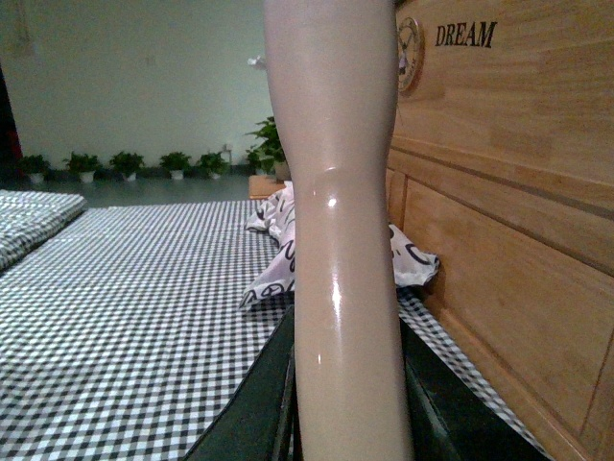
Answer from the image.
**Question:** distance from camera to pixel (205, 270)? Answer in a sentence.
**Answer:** The camera is separated from pixel (205, 270) by 980 mm.

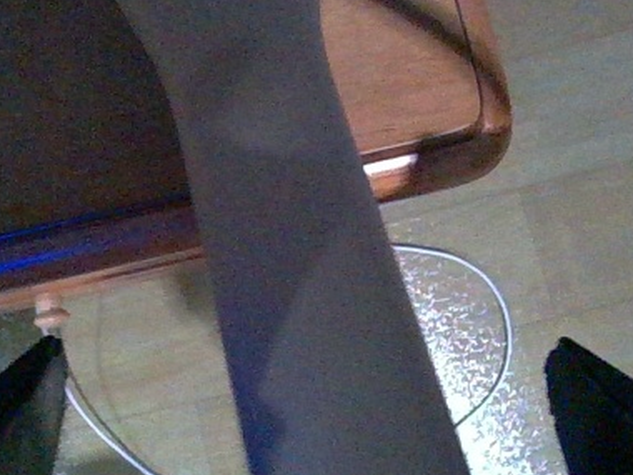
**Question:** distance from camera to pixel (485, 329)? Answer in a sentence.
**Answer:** The camera is separated from pixel (485, 329) by 656 mm.

